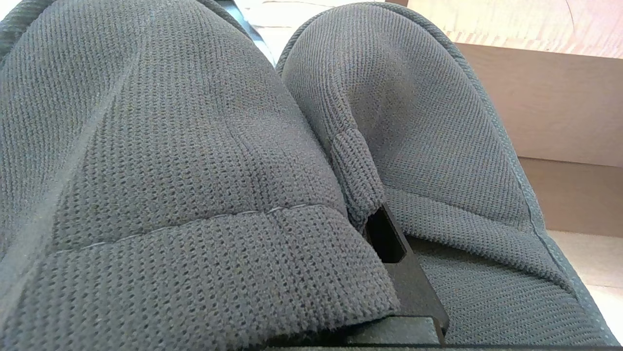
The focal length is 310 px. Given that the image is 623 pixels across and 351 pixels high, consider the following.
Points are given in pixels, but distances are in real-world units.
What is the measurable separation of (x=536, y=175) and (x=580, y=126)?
0.226 meters

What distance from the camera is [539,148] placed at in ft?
3.957

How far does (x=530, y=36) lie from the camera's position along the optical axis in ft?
1.678

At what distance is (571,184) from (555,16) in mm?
931

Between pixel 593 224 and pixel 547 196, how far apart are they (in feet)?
0.496

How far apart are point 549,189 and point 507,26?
34.58 inches

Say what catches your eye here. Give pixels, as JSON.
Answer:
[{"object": "slippers", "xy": [204, 161]}]

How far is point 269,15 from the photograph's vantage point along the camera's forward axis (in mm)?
660

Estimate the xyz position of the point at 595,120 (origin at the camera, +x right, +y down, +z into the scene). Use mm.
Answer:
(1016, -194, 1116)

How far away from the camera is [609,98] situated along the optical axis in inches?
42.13

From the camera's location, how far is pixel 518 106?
1101mm

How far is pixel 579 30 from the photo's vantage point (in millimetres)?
499

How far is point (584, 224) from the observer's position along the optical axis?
1.020 meters

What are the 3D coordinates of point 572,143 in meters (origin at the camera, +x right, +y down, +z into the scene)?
(0.991, -0.119, 1.187)

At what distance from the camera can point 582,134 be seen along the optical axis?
1153 mm
